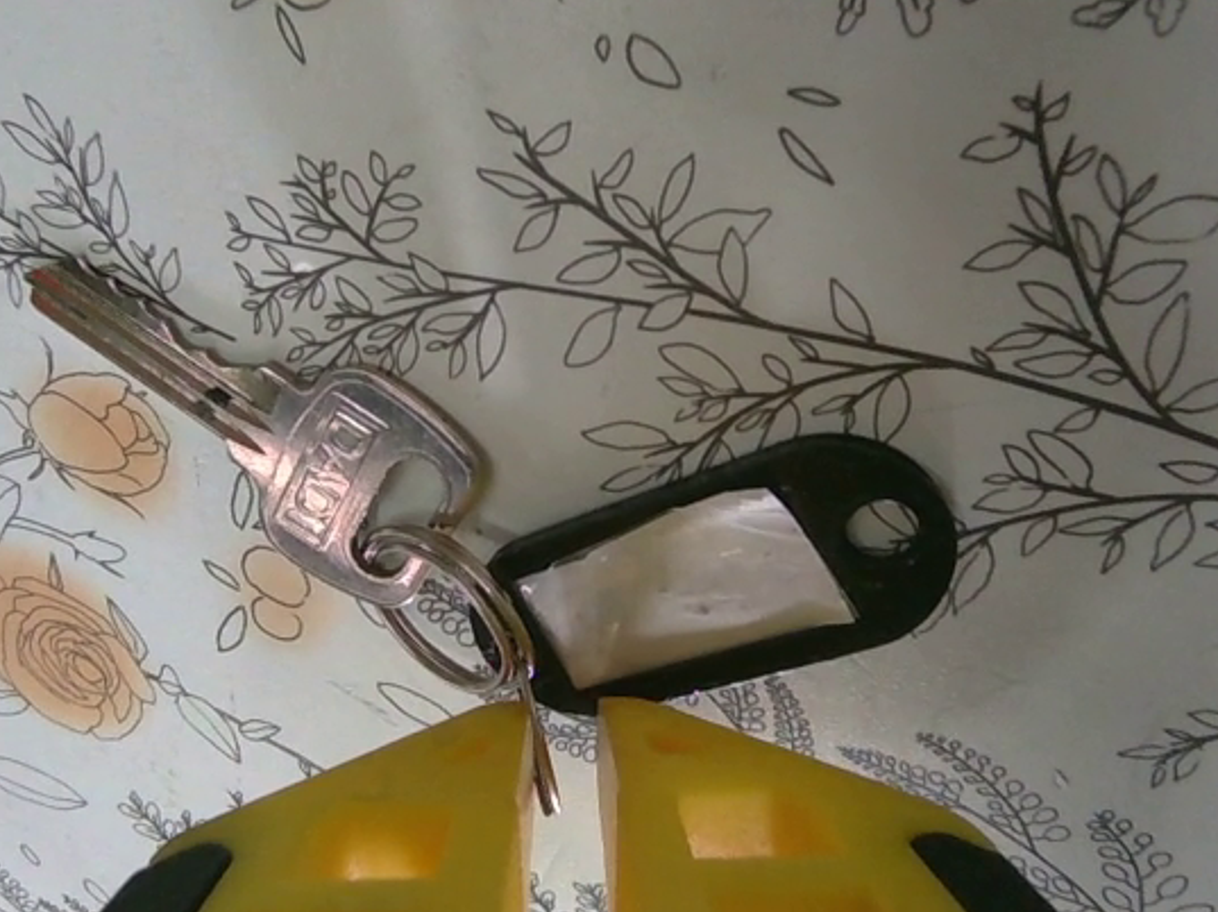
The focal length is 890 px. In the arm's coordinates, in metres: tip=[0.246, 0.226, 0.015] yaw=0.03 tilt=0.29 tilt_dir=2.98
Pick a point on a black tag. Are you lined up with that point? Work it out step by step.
Black tag: pixel (731, 579)
Where the gripper would land: (575, 718)
Gap right in the image ~ 0.016 m
Gap up in the image ~ 0.021 m
Image right, in the arm's axes = (cos(yaw), sin(yaw)) = (cos(0.03), sin(0.03)) = (1.000, 0.030)
Image up, in the arm's axes = (-sin(yaw), cos(yaw)) = (-0.030, 1.000)
Move = gap right * image right + gap up * image up = 0.016 * (1.000, 0.030) + 0.021 * (-0.030, 1.000) = (0.015, 0.021) m
New position = tip + move = (0.246, 0.226) + (0.015, 0.021) = (0.261, 0.247) m
Length of the move = sqrt(0.015**2 + 0.021**2) = 0.026 m
Lined up (within 0.02 m)? 0.026 >= 0.02, so no
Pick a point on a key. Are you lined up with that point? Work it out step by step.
Key: pixel (332, 459)
Where the gripper would land: (575, 718)
Gap right in the image ~ -0.027 m
Gap up in the image ~ 0.028 m
Image right, in the arm's axes = (cos(yaw), sin(yaw)) = (cos(0.03), sin(0.03)) = (1.000, 0.030)
Image up, in the arm's axes = (-sin(yaw), cos(yaw)) = (-0.030, 1.000)
Move = gap right * image right + gap up * image up = -0.027 * (1.000, 0.030) + 0.028 * (-0.030, 1.000) = (-0.028, 0.027) m
New position = tip + move = (0.246, 0.226) + (-0.028, 0.027) = (0.218, 0.253) m
Length of the move = sqrt((-0.028)**2 + 0.027**2) = 0.039 m
Lined up (within 0.02 m)? 0.039 >= 0.02, so no
